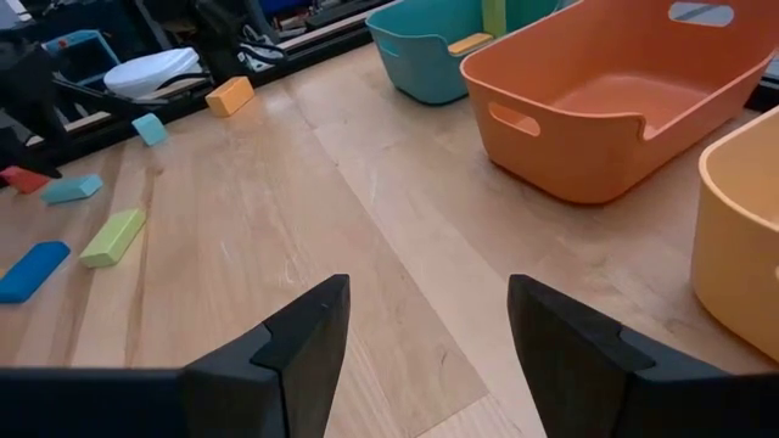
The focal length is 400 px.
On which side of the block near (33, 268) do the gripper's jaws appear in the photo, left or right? right
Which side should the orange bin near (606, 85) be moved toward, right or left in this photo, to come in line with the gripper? left
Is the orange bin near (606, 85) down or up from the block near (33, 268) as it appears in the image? up
